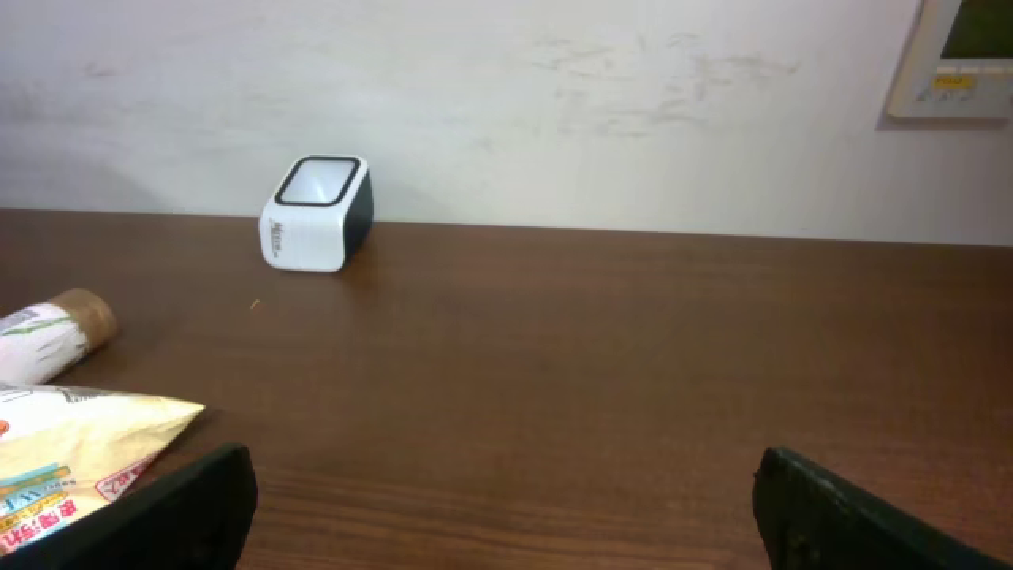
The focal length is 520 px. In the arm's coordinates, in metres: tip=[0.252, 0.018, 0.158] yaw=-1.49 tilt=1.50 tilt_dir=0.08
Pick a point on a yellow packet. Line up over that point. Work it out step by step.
Yellow packet: pixel (83, 434)
Where the gripper would land: below the picture
Error right in the picture ≈ -0.217 m
Error up in the picture ≈ 0.123 m
Picture right, in the arm's axes = (cos(yaw), sin(yaw)) = (cos(-1.49), sin(-1.49)) = (0.081, -0.997)
Picture up, in the arm's axes = (-sin(yaw), cos(yaw)) = (0.997, 0.081)
Move = error right × picture right + error up × picture up = -0.217 × (0.081, -0.997) + 0.123 × (0.997, 0.081) = (0.105, 0.226) m
Target = tip + move = (0.252, 0.018) + (0.105, 0.226) = (0.357, 0.244) m
Length of the move = √(0.105² + 0.226²) = 0.249 m
Already lined up (within 0.02 m)? 0.249 ≥ 0.02, so no
